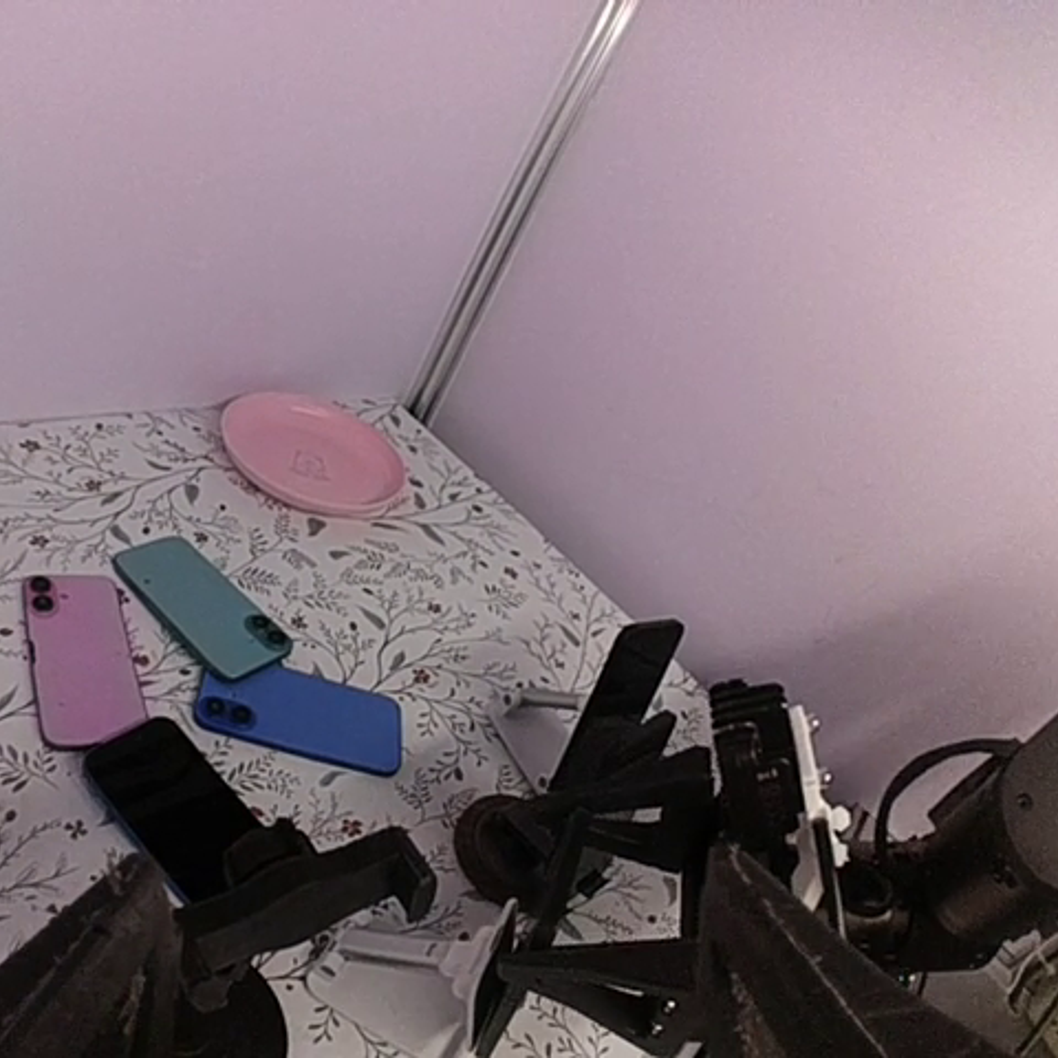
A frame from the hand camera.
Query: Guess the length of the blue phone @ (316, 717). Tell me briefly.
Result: around 14.2 centimetres
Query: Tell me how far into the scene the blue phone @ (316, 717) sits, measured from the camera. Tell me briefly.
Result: I'd say 50.6 centimetres.
